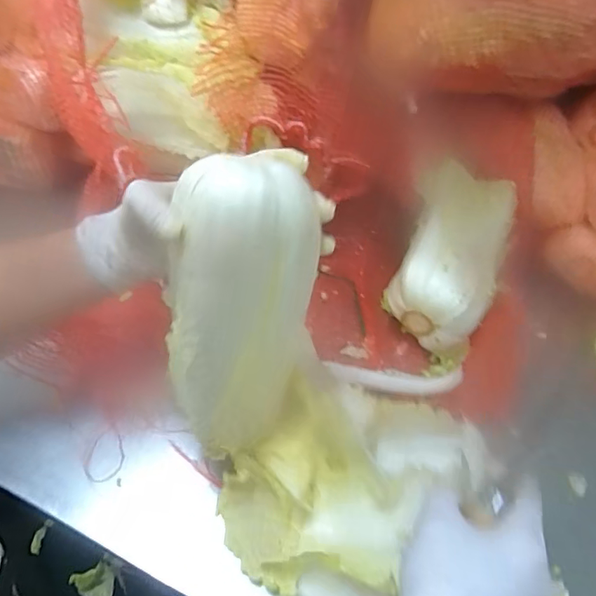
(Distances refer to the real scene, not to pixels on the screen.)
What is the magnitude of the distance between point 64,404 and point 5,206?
348 mm

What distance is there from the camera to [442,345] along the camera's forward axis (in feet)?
1.570

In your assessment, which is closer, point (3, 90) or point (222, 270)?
point (222, 270)

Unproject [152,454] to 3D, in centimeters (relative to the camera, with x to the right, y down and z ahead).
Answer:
(-12.4, 13.3, 40.4)

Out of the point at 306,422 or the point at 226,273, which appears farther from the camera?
the point at 306,422

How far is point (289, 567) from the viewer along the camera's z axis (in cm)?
34.8

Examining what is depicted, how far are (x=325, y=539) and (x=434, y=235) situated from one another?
1.014ft

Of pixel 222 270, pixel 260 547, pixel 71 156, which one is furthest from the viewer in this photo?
pixel 71 156

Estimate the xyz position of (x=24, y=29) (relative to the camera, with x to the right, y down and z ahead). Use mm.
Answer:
(-307, -301, 532)

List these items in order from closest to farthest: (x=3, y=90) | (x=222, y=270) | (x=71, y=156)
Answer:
(x=222, y=270)
(x=3, y=90)
(x=71, y=156)

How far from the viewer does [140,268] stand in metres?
0.354

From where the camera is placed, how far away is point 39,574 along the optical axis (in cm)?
39.4

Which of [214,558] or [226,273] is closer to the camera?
[226,273]

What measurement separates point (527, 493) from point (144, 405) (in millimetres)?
312

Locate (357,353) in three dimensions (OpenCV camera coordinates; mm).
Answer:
(62, 58, 498)

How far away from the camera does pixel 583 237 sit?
565mm

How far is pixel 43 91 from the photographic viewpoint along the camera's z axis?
53.5 centimetres

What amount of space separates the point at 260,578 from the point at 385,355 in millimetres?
244

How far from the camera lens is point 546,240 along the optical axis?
57.0cm

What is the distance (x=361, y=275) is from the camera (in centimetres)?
57.7

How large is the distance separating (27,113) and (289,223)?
445 millimetres

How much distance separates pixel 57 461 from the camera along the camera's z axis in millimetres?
396

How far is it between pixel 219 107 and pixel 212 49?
6.8 cm
